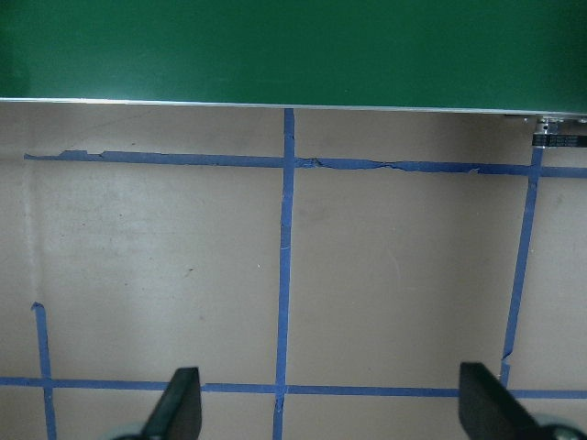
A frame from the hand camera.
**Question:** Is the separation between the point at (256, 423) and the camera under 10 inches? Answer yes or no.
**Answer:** no

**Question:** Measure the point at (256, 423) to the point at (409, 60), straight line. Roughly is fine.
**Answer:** roughly 15 inches

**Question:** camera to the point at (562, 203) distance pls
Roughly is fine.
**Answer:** roughly 17 inches

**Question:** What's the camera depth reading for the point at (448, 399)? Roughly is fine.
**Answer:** roughly 18 inches

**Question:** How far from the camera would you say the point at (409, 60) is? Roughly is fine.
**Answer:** roughly 13 inches

